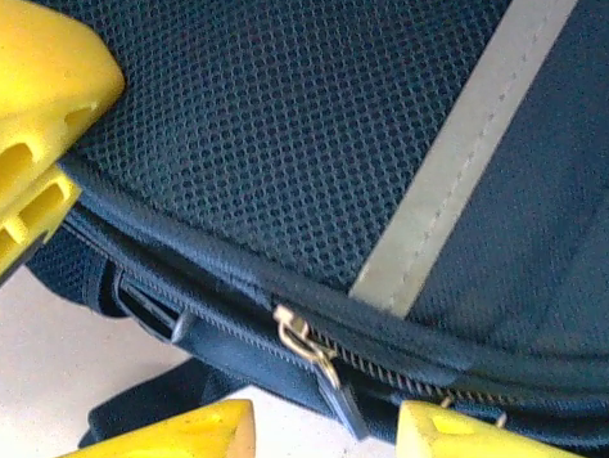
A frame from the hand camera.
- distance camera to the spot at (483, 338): 95 millimetres
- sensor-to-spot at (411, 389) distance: 99 millimetres
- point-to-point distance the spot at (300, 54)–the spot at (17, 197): 60 millimetres
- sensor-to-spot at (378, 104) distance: 100 millimetres
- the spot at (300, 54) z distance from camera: 102 millimetres
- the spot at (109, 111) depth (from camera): 102 millimetres
